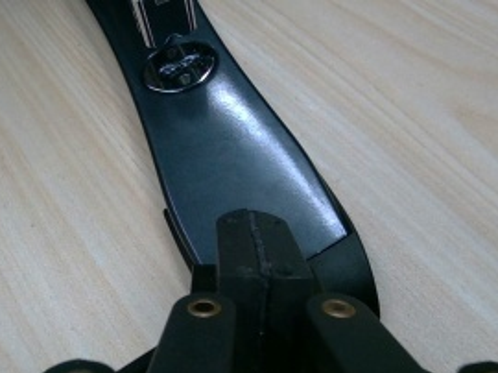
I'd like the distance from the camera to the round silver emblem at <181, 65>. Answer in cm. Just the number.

14.7

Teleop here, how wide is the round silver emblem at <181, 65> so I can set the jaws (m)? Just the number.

0.025

